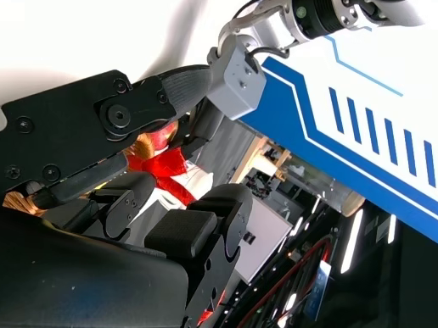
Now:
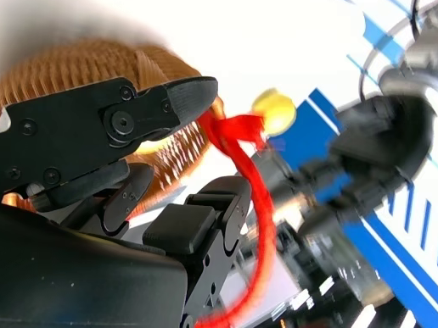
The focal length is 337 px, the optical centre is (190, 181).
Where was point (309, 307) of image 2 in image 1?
[305, 228]
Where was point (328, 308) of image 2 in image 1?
[323, 224]
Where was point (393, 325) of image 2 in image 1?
[382, 216]
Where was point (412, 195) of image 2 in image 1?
[353, 109]
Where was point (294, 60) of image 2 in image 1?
[201, 44]
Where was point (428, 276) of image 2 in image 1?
[388, 173]
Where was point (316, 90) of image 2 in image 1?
hidden
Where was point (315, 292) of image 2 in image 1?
[307, 214]
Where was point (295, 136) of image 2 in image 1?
hidden
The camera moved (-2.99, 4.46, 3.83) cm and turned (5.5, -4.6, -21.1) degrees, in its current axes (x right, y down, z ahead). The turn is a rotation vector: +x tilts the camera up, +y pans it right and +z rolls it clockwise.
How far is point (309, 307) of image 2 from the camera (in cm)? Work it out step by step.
Same point in image 1: (305, 228)
Lens distortion: small
With the camera's turn undone = (305, 228) rotated by (-5.5, 4.6, 21.1) degrees = (306, 309)
Parallax in x = 306 - 309 = -3 px, too small to triangulate
Depth: about 503.4 cm
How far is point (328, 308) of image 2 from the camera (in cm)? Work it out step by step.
Same point in image 1: (323, 224)
Lens distortion: small
With the camera's turn undone = (323, 224) rotated by (-5.5, 4.6, 21.1) degrees = (326, 312)
Parallax in y = 312 - 308 = 4 px, too small to triangulate
Depth: about 490.3 cm
